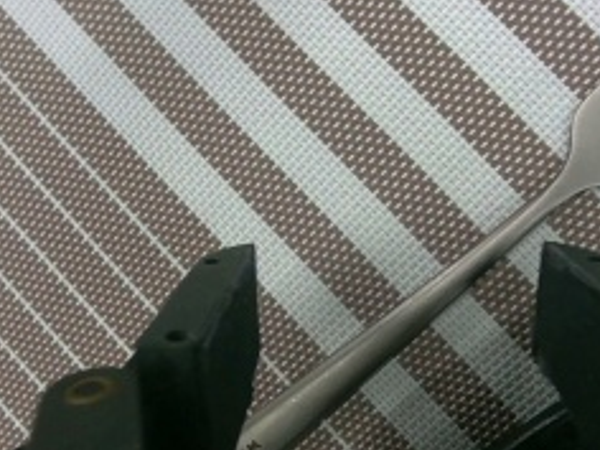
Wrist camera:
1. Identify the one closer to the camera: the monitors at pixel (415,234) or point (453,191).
I can't tell, because I don't see any monitors.
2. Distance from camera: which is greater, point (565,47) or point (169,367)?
Point (565,47)
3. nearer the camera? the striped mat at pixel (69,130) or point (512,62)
Point (512,62)
